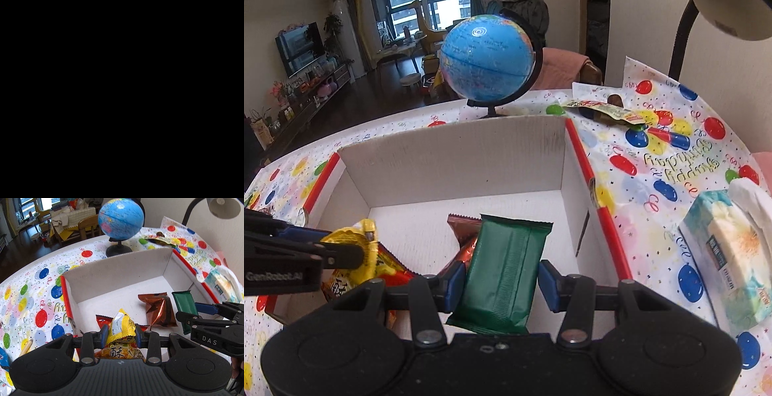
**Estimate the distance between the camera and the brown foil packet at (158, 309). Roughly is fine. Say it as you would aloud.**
twenty-three centimetres

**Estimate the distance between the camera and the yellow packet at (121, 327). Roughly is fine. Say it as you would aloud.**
thirteen centimetres

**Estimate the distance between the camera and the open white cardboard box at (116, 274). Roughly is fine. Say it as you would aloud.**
twenty-six centimetres

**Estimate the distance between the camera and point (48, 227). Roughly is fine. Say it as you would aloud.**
one hundred eighty-five centimetres

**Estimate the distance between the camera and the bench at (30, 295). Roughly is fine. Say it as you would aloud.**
twenty-eight centimetres

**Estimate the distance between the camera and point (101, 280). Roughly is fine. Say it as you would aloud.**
twenty-five centimetres

